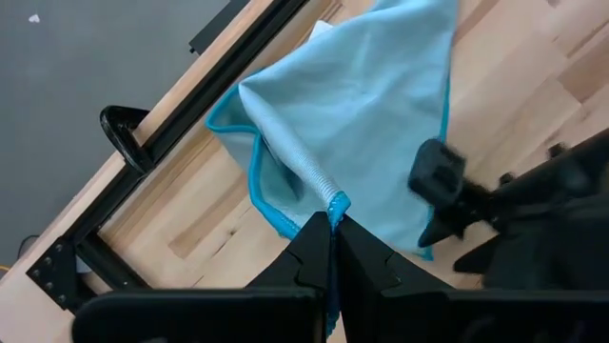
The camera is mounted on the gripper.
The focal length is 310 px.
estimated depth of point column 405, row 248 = 12.8 in.
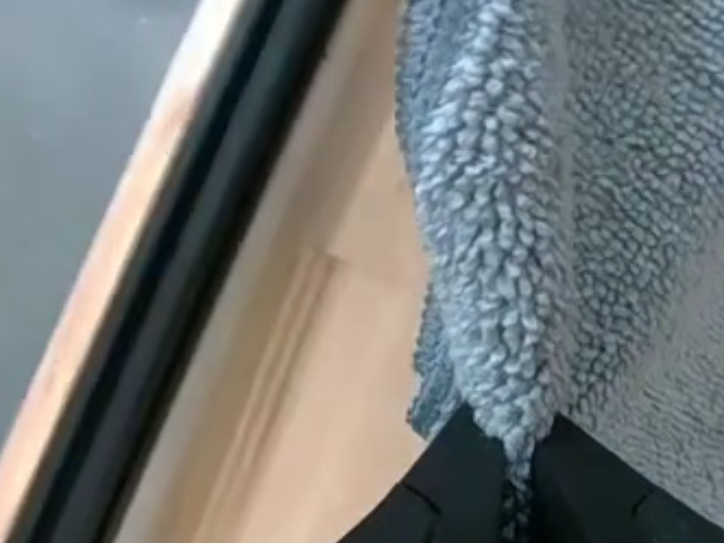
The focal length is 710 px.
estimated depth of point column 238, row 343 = 7.9 in.
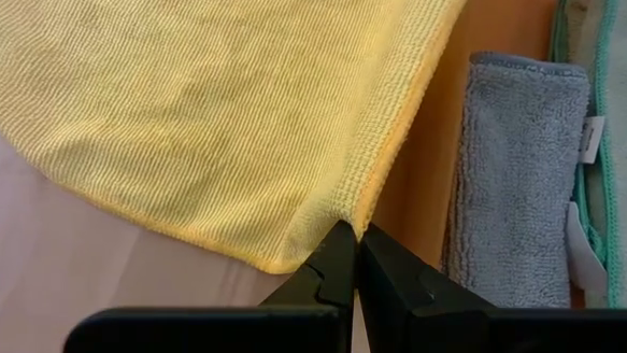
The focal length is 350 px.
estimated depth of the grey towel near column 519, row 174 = 6.0 in.
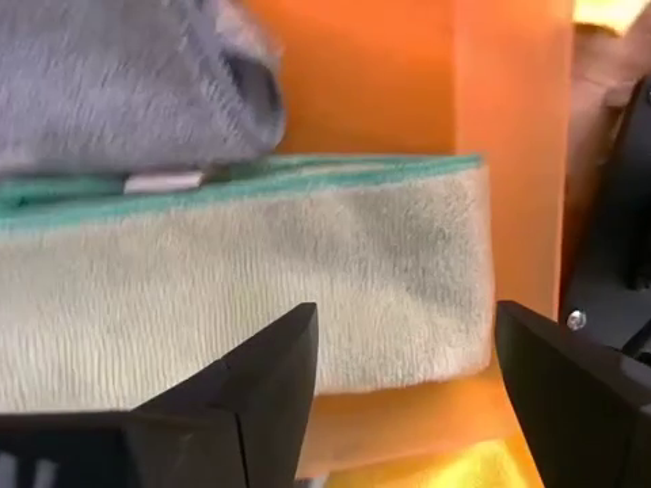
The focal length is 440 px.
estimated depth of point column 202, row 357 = 6.0 in.
